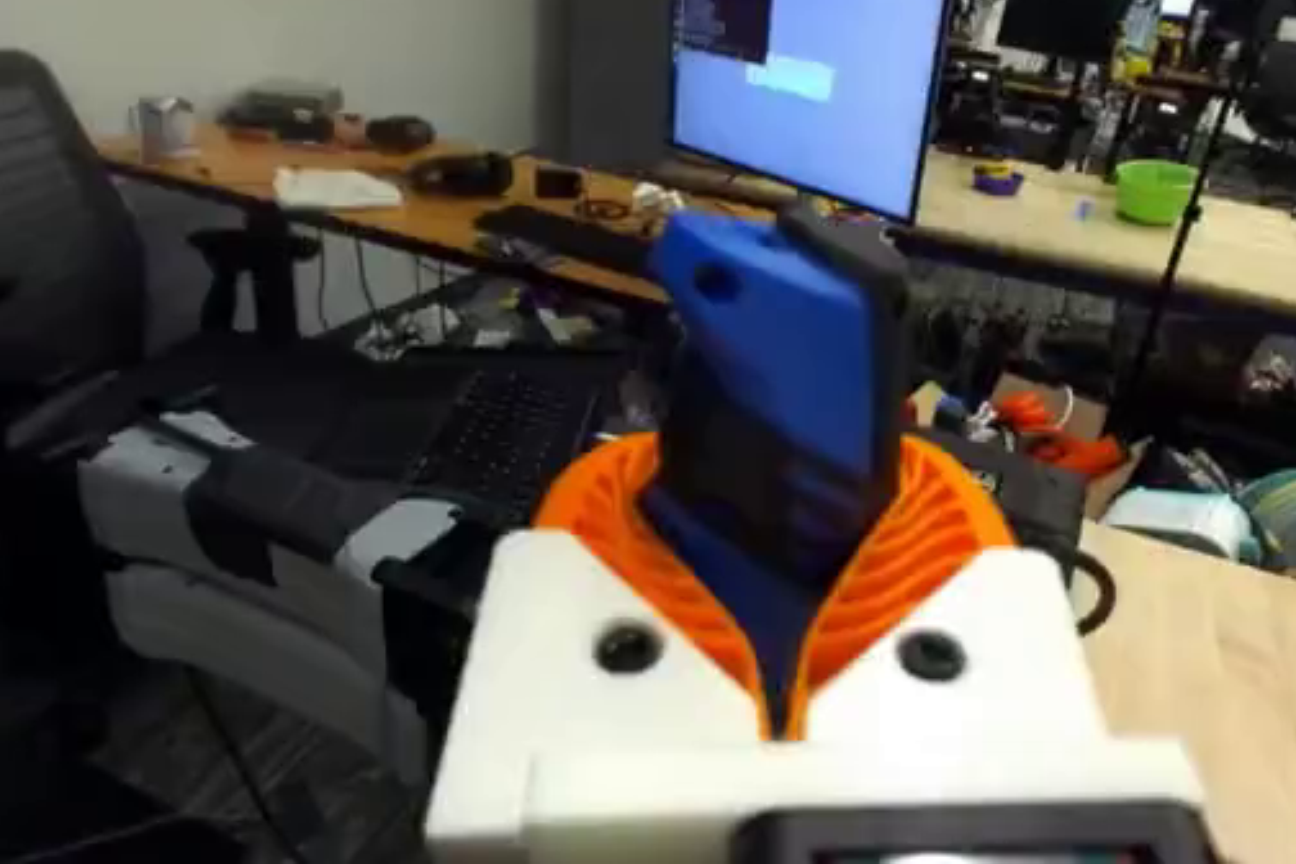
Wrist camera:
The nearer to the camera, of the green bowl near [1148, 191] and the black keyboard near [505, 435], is the black keyboard.
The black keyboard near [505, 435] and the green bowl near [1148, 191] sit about eighty-five inches from each other.
